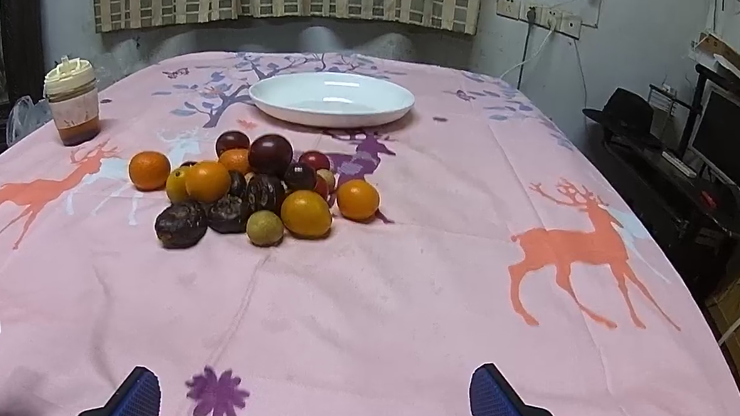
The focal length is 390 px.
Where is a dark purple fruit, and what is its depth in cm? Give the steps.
Location: (270, 155)
Edges: (249, 150), (292, 158)
Size in pixels = sqrt((292 - 249)^2 + (158 - 150)^2) = 44 px
True size: about 4.0 cm
Distance = focal length * true size / size in pixels = 390 * 4.0 / 44 = 35.5 cm
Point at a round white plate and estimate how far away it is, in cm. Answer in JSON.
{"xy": [312, 98], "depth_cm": 60.8}
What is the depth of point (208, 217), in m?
0.311
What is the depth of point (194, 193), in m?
0.310
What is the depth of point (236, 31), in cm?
121.9
